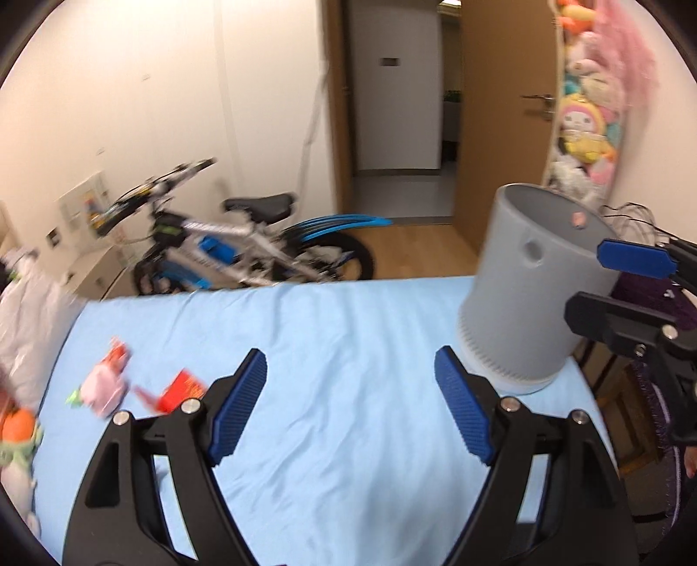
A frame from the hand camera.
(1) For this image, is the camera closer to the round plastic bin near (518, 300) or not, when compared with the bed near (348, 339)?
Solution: yes
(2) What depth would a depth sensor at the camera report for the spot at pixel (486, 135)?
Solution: approximately 116.8 centimeters
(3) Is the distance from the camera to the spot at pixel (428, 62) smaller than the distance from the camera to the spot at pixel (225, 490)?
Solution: no
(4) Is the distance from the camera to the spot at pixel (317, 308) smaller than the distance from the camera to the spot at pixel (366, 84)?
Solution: yes
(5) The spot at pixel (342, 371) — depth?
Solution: approximately 45.3 centimeters
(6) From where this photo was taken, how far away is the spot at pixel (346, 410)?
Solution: approximately 39.4 centimeters
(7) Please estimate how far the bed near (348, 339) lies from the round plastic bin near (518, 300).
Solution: approximately 31.6 centimeters
